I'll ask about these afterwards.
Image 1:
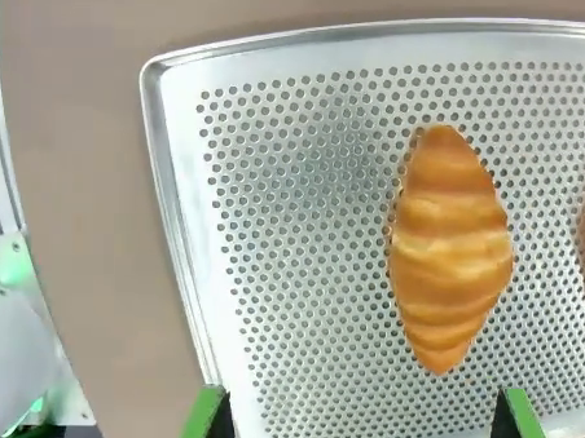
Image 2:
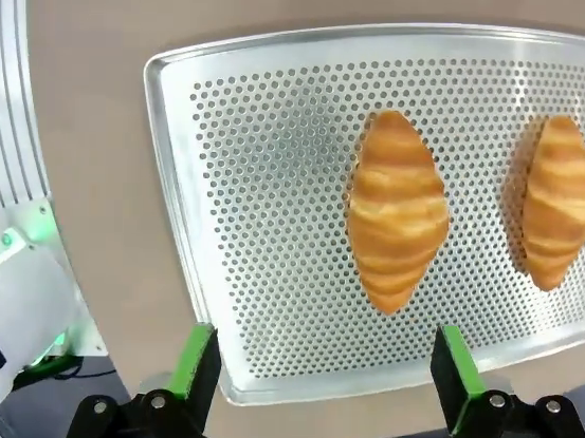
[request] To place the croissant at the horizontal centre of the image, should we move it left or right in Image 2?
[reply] left
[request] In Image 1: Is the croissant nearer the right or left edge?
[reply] right
